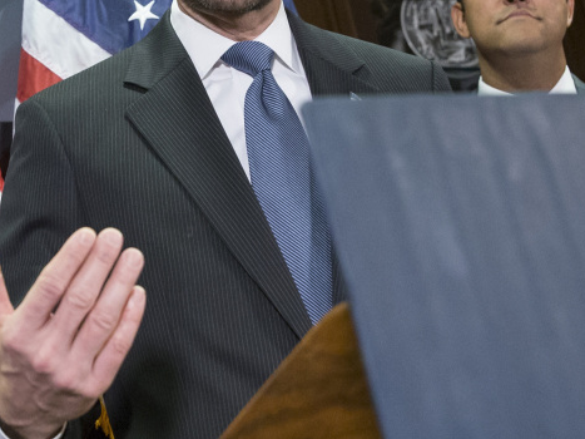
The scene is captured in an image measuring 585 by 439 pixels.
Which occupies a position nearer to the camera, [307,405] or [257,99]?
[307,405]

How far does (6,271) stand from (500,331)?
0.83 meters

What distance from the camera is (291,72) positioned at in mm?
1385

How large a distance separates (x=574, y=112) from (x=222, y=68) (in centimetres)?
87

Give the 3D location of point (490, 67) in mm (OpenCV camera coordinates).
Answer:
(454, -350, 2292)

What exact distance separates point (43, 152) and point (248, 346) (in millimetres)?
358

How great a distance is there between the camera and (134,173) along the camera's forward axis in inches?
46.4

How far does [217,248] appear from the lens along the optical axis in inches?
44.1

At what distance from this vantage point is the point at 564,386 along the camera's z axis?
448 mm

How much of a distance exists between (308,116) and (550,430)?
0.17 m

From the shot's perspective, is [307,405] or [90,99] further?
[90,99]

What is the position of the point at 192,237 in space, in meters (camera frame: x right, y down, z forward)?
(-0.11, 0.02, 1.13)

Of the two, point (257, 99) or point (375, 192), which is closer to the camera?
point (375, 192)

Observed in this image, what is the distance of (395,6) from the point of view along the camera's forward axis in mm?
3798

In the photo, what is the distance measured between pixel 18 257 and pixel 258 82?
353mm

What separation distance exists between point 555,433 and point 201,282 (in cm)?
70

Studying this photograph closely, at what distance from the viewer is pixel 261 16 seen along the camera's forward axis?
1384 mm

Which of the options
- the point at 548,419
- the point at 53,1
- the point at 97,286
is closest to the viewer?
the point at 548,419

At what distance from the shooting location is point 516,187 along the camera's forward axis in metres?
0.48

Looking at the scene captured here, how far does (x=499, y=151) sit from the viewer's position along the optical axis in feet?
1.58

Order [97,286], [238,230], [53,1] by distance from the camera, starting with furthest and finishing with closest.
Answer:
[53,1] > [238,230] > [97,286]

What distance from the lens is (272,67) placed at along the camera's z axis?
1.36m

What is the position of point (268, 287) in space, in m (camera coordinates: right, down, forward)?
(-0.02, 0.07, 1.07)
